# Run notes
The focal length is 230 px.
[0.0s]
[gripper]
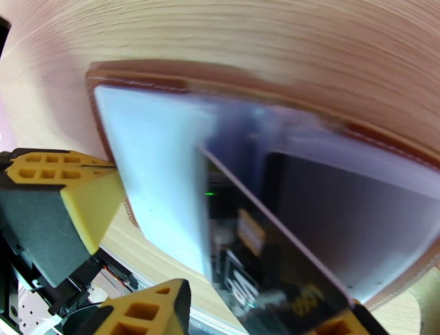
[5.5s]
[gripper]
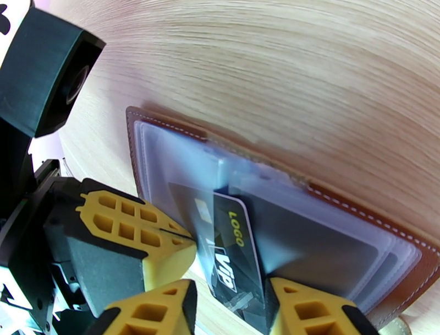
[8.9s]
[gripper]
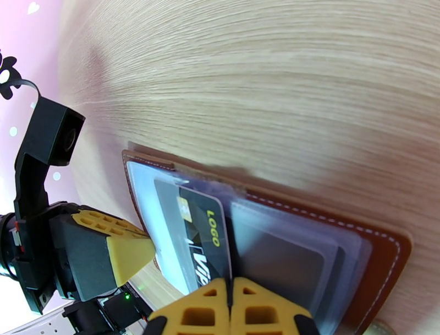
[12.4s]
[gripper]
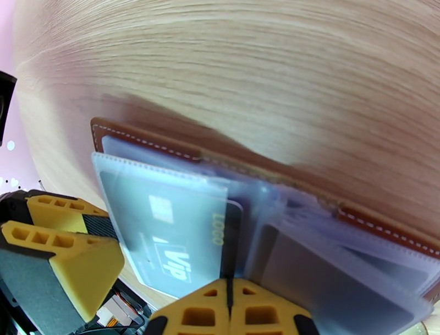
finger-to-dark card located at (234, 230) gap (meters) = 0.04
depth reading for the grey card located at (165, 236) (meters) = 0.08
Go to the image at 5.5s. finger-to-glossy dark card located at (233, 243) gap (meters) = 0.02
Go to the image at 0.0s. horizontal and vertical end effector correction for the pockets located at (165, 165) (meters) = 0.02 left, then 0.05 up
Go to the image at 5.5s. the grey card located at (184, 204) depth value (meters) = 0.11
